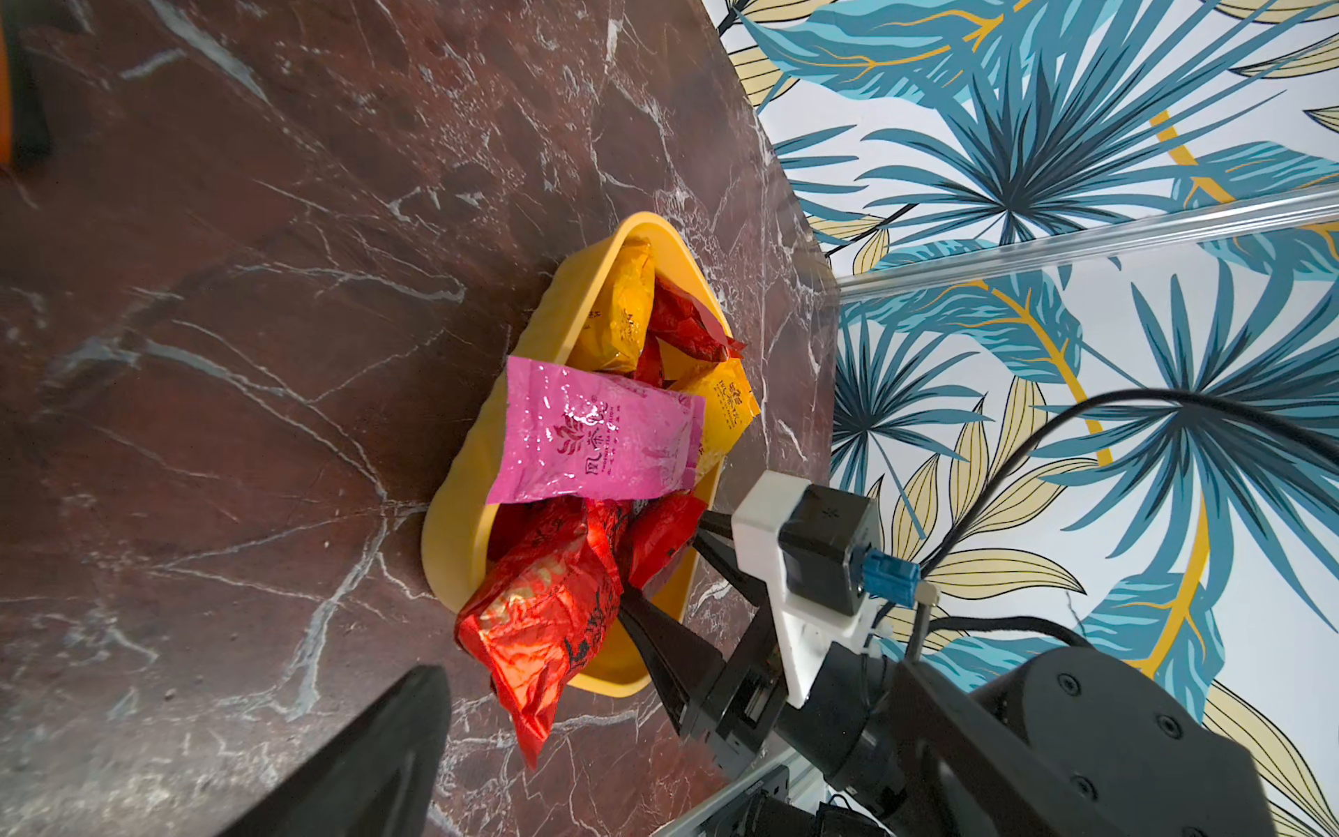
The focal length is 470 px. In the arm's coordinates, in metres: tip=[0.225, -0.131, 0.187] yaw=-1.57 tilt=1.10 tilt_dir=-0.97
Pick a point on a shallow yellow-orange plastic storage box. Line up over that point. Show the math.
Shallow yellow-orange plastic storage box: at (464, 508)
Going straight down, the gripper lands at: (296, 570)
Gap right in the picture ≈ 0.039 m
Gap up in the picture ≈ 0.021 m
Picture right, in the arm's axes = (cos(yaw), sin(yaw)) = (cos(-1.57), sin(-1.57)) = (0.001, -1.000)
Picture up, in the arm's axes = (-sin(yaw), cos(yaw)) = (1.000, 0.001)
Move = gap right · picture right + gap up · picture up = 0.039 · (0.001, -1.000) + 0.021 · (1.000, 0.001) = (0.021, -0.039) m
New position = tip + move = (0.225, -0.131) + (0.021, -0.039) = (0.246, -0.170) m
Length of the move = √(0.021² + (-0.039)²) = 0.044 m
Lined up before the move (within 0.02 m)? 0.044 ≥ 0.02, so no
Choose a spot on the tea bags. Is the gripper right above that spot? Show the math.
Tea bags: at (673, 334)
Going straight down, the gripper lands at: (296, 570)
Gap right in the picture ≈ 0.176 m
Gap up in the picture ≈ 0.113 m
Picture right, in the arm's axes = (cos(yaw), sin(yaw)) = (cos(-1.57), sin(-1.57)) = (0.001, -1.000)
Picture up, in the arm's axes = (-sin(yaw), cos(yaw)) = (1.000, 0.001)
Move = gap right · picture right + gap up · picture up = 0.176 · (0.001, -1.000) + 0.113 · (1.000, 0.001) = (0.113, -0.176) m
New position = tip + move = (0.225, -0.131) + (0.113, -0.176) = (0.338, -0.307) m
Length of the move = √(0.113² + (-0.176)²) = 0.209 m
Lined up (within 0.02 m)? 0.209 ≥ 0.02, so no
